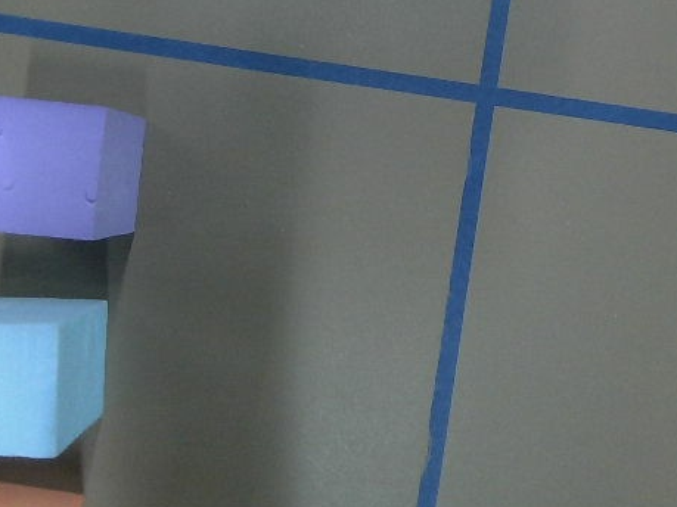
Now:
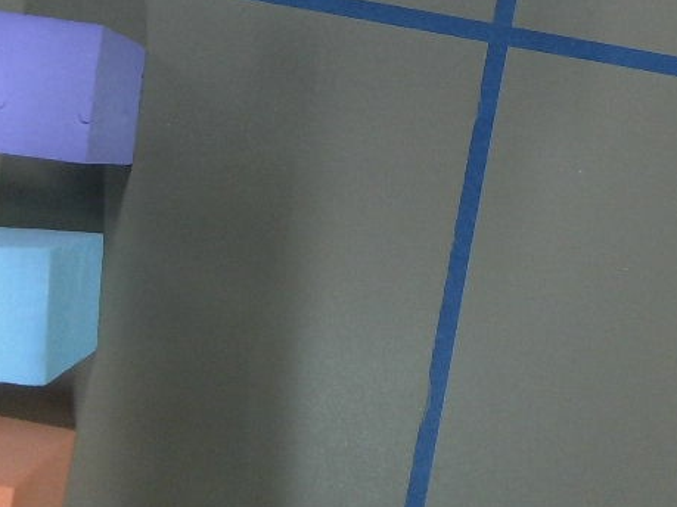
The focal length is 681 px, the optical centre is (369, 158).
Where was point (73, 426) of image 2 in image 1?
[80, 491]
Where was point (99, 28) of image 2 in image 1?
[103, 110]
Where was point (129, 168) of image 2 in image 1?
[131, 236]
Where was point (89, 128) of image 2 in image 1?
[95, 206]
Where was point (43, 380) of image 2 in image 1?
[54, 452]
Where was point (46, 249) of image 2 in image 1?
[54, 325]
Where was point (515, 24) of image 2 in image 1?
[500, 85]
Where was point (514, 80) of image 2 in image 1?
[501, 139]
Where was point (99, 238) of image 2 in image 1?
[103, 305]
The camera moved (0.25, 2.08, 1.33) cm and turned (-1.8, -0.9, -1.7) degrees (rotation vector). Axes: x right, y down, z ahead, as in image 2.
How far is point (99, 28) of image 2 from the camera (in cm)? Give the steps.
Same point in image 1: (103, 110)
Lens distortion: small
Without the rotation = (103, 110) rotated by (1.8, 0.9, 1.7) degrees = (116, 81)
Shift in y = 81 - 28 = 53 px
Pixels from centre = 81 - 158 = -77 px
Depth = (focal length * move down - pixels from centre * move ahead) / shift = (681 * 2.08 - (-77) * 1.33) / 53 = (1416.48 - (-102.41)) / 53 = 1518.89 / 53 = 28.7 cm
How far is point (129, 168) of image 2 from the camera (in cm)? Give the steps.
Same point in image 1: (131, 236)
Lens distortion: small
Without the rotation = (131, 236) rotated by (1.8, 0.9, 1.7) degrees = (142, 207)
Shift in y = 207 - 168 = 39 px
Pixels from centre = 207 - 158 = 49 px
Depth = (focal length * move down - pixels from centre * move ahead) / shift = (681 * 2.08 - 49 * 1.33) / 39 = (1416.48 - 65.17) / 39 = 1351.31 / 39 = 34.6 cm
